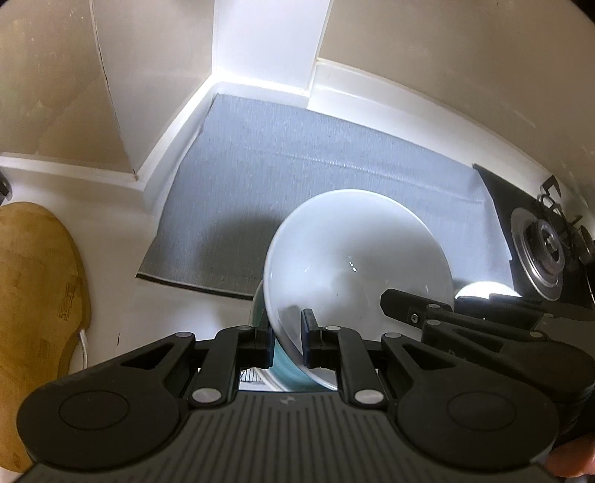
The surface at (x=177, y=372) is at a depth of 2.8 in.
The grey mat at (x=316, y=174) is at a depth of 13.8 in.
The surface at (x=73, y=293) is at a depth of 7.9 in.
